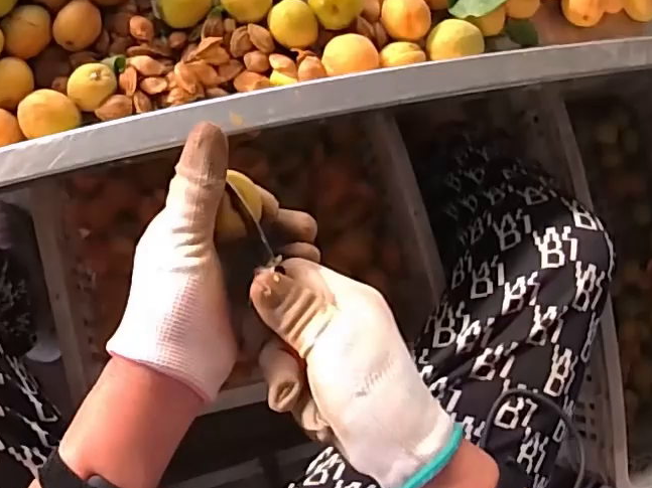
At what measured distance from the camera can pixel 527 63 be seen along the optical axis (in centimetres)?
42.5

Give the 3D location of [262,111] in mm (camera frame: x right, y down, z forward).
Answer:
(-38, -83, 385)

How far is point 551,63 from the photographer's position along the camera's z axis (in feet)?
1.409

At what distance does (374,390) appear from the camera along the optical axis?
11.46 inches

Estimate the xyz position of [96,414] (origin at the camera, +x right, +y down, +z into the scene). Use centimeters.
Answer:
(-11.1, 8.5, 28.4)

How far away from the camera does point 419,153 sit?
73.8cm

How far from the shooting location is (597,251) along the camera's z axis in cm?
45.7

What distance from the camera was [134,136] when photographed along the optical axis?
14.64 inches

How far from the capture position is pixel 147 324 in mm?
294

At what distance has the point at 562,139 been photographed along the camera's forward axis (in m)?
0.640

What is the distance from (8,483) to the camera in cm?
33.5

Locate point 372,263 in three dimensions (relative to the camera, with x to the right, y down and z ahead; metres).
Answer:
(0.050, 0.020, 0.653)

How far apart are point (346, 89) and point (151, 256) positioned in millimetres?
173
